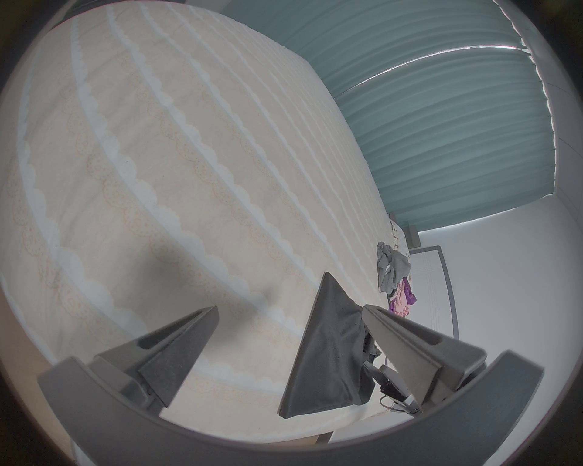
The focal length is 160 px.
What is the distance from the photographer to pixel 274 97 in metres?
0.264

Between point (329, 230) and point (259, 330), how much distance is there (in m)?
0.221

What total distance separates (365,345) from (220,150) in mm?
482

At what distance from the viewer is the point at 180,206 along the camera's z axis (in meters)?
0.114

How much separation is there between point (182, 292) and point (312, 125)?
0.465 m

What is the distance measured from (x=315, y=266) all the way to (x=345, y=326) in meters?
0.134

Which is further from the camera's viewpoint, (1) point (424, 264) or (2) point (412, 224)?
(2) point (412, 224)

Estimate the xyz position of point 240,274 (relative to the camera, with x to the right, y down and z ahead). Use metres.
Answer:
(-0.049, 0.040, 0.146)

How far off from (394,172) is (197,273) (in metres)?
1.734

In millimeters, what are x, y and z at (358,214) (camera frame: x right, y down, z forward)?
(222, -60, 491)

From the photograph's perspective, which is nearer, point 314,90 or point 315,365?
point 315,365

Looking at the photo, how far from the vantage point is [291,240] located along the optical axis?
21.6cm

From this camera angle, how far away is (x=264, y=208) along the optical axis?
0.189 metres

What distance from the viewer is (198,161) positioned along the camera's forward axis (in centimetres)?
13.2

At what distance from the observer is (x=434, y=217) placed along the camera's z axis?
1.394 metres

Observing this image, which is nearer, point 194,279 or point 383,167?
point 194,279

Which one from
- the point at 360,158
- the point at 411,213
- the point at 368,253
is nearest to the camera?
the point at 368,253

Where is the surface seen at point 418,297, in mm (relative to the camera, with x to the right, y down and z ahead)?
(1102, 558, 1075)

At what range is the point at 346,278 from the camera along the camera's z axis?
32.2 centimetres

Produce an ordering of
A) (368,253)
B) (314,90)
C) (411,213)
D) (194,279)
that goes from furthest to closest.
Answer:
(411,213)
(314,90)
(368,253)
(194,279)

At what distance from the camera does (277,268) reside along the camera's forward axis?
0.185 meters

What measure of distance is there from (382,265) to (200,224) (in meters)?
0.632

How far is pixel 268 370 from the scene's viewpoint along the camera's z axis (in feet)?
0.451
